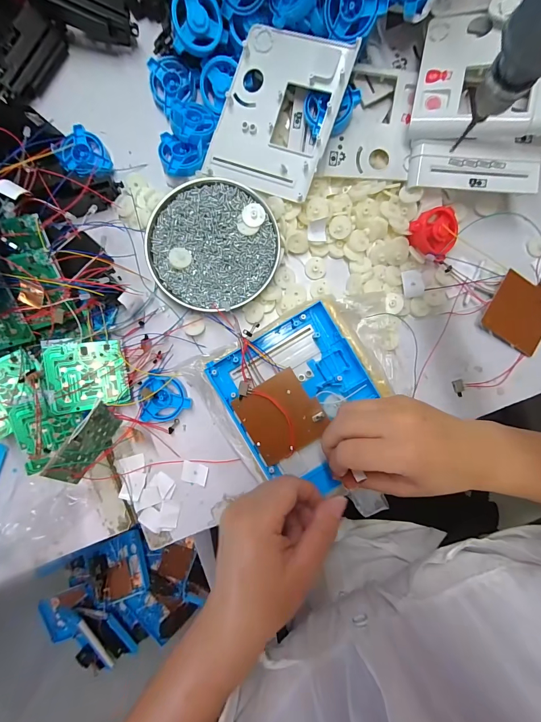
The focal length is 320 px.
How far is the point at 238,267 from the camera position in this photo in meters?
0.343

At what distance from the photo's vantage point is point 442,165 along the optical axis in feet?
1.060

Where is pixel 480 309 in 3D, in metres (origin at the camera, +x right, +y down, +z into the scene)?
(0.230, -0.056, 0.351)

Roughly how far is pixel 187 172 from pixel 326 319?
0.711ft

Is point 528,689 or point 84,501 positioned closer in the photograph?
point 528,689

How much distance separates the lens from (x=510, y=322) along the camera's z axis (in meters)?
0.355

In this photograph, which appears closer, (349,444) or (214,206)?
(349,444)

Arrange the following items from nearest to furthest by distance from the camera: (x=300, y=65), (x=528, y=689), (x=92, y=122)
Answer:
1. (x=528, y=689)
2. (x=300, y=65)
3. (x=92, y=122)

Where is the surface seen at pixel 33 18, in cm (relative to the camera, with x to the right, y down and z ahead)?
(-24.3, -35.2, 33.0)

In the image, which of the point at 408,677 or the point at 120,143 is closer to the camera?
the point at 408,677

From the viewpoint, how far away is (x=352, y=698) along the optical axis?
201 millimetres

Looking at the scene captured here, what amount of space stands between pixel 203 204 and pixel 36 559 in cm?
40.7

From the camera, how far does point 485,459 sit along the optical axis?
0.252 m

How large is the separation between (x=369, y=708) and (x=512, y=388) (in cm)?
31.8

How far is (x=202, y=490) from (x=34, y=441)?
6.69 inches

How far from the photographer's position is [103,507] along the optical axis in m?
0.337

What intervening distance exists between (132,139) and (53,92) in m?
0.101

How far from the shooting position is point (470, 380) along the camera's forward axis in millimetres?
353

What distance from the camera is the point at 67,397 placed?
1.052 ft

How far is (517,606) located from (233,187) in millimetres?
420

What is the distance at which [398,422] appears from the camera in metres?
0.239

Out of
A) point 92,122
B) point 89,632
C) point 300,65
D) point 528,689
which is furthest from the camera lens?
point 89,632

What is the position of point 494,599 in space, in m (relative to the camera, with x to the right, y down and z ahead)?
(0.156, 0.166, 0.223)
